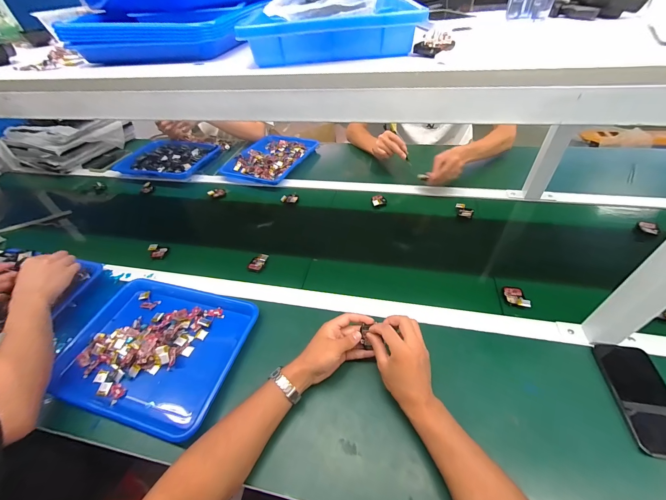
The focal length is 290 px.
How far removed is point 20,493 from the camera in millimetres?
509

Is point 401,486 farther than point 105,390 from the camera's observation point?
No

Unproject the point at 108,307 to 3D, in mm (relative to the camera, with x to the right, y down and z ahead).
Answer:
(-465, 119, 597)

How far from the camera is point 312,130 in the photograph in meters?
2.22

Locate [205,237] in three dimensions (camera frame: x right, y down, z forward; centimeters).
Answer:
(-83.5, -8.1, 188.8)

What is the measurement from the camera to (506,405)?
44.7 centimetres

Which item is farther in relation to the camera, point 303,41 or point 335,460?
point 335,460

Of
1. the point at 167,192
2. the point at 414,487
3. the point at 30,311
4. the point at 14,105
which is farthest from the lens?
the point at 167,192

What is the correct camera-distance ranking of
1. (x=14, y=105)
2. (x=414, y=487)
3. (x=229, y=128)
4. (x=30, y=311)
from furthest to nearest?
(x=229, y=128) → (x=30, y=311) → (x=14, y=105) → (x=414, y=487)

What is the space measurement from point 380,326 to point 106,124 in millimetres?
1334

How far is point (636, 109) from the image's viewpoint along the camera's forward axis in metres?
0.29

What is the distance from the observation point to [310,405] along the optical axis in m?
0.45

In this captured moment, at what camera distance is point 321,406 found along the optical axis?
1.485 ft

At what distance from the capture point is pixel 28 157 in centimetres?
108.6

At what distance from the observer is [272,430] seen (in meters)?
0.42

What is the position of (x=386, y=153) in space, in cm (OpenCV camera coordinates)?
(16.2, -29.5, 88.1)

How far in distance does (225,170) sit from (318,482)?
90.9 centimetres

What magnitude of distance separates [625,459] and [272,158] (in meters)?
1.05

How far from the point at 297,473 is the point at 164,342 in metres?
0.32

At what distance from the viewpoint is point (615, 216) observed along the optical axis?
721 mm

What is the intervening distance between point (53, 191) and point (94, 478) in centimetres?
112.7

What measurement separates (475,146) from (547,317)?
525 mm
